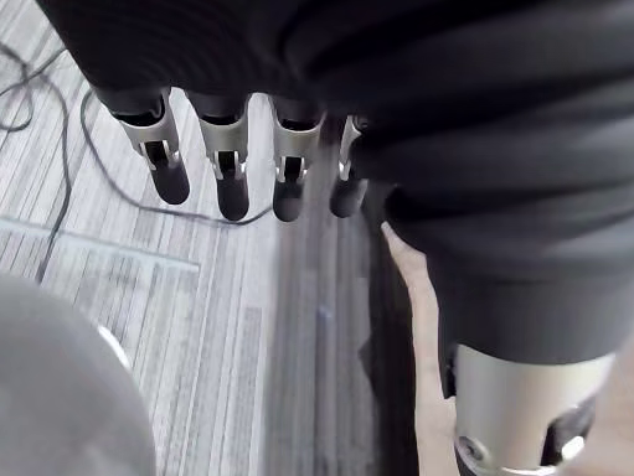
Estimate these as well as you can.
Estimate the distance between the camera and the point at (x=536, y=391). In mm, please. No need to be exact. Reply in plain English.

It's about 59 millimetres away.

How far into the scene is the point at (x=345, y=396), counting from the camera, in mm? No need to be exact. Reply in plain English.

It's 566 millimetres away.

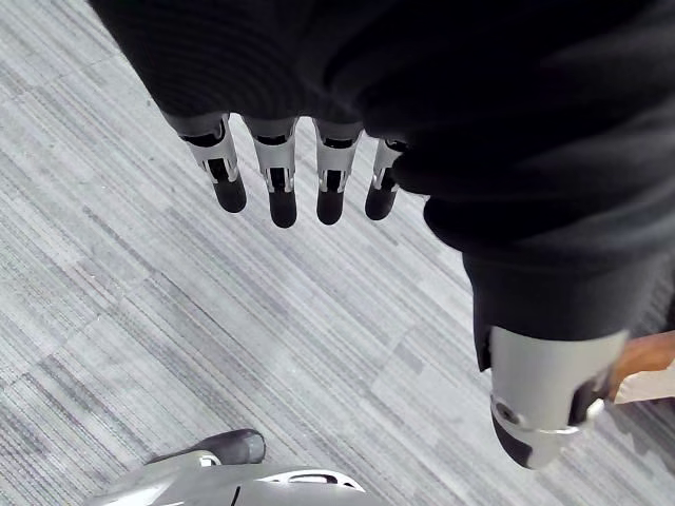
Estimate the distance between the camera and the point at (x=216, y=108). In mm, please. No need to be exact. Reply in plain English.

It's about 82 millimetres away.

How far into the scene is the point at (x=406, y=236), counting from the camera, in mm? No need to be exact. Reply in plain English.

It's 746 millimetres away.

